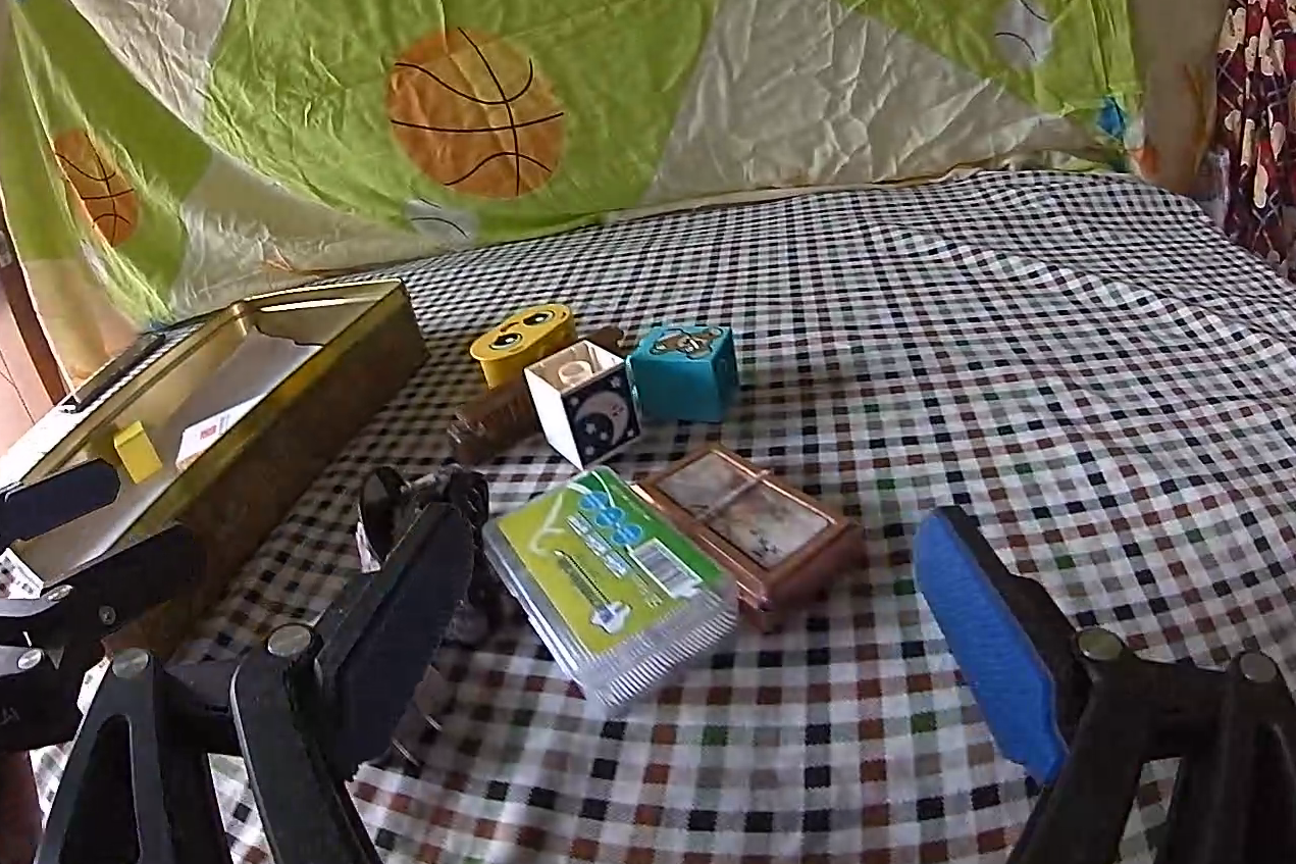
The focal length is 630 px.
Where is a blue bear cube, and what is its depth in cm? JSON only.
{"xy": [686, 375], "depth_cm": 26.1}
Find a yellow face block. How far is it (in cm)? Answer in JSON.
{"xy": [539, 329], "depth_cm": 30.8}
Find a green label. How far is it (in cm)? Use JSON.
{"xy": [613, 569], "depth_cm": 16.7}
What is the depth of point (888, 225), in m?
0.433
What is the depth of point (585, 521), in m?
0.187
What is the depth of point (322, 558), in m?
0.217
